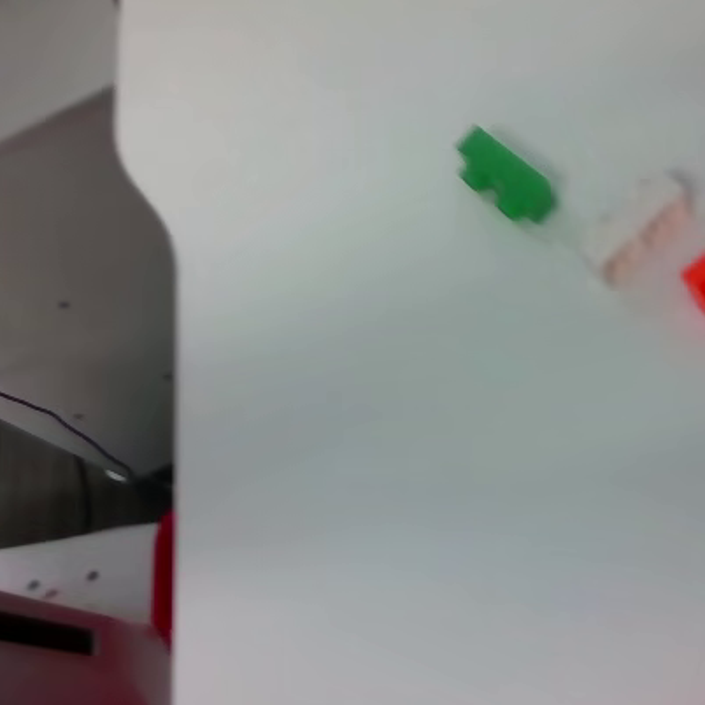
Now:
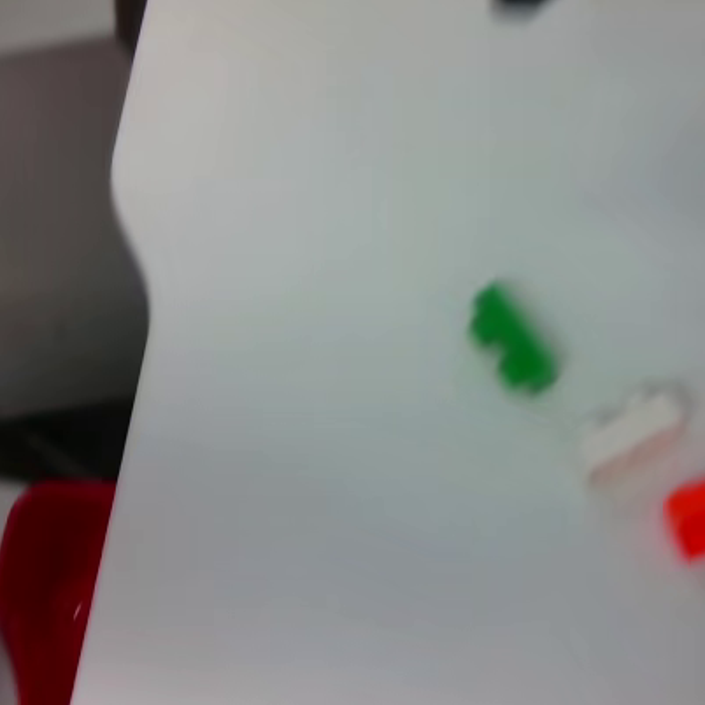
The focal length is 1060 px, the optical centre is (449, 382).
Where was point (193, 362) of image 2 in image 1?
[220, 284]
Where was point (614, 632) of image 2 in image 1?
[665, 413]
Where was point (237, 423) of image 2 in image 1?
[271, 326]
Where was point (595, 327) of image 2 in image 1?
[581, 139]
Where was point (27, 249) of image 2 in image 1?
[110, 300]
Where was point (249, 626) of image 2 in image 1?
[324, 501]
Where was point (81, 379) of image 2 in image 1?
hidden
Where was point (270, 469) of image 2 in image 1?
[310, 357]
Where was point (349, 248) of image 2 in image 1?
[335, 139]
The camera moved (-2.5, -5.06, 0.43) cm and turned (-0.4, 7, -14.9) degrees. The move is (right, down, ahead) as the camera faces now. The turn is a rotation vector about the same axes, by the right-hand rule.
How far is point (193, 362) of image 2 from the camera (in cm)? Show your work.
Match in image 1: (220, 284)
Lens distortion: small
Corrected for the turn = (220, 284) rotated by (0.4, -7, 14.9) degrees = (117, 199)
Disparity in y = 199 − 362 = -163 px
Pixels from centre = 199 − 382 = -183 px
Depth = (focal length × move down − pixels from centre × move ahead) / disparity = (1060 × (-5.06) − (-183) × 0.43) / (-163) = (-5363.6 − (-78.69)) / (-163) = -5284.91 / (-163) = 32.4 cm
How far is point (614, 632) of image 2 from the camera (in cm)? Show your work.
Match in image 1: (665, 413)
Lens distortion: small
Corrected for the turn = (665, 413) rotated by (0.4, -7, 14.9) degrees = (520, 442)
Disparity in y = 442 − 632 = -190 px
Pixels from centre = 442 − 382 = 60 px
Depth = (focal length × move down − pixels from centre × move ahead) / disparity = (1060 × (-5.06) − 60 × 0.43) / (-190) = (-5363.6 − 25.8) / (-190) = -5389.4 / (-190) = 28.4 cm
